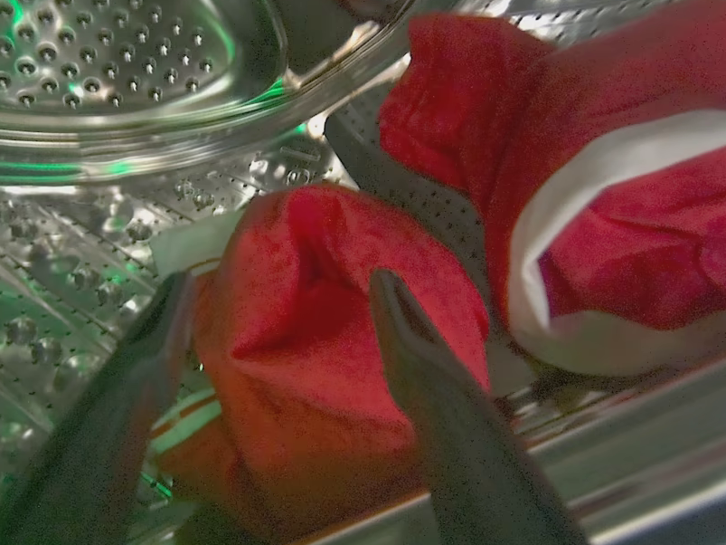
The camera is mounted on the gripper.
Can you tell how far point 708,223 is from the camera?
Approx. 17.1 cm.
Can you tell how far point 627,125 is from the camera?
Approx. 17.9 cm.
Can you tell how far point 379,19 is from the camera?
Approx. 32.3 cm.
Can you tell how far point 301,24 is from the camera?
Approx. 30.4 cm.
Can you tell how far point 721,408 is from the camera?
Approx. 14.1 cm.
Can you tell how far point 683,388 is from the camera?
Approx. 14.7 cm.
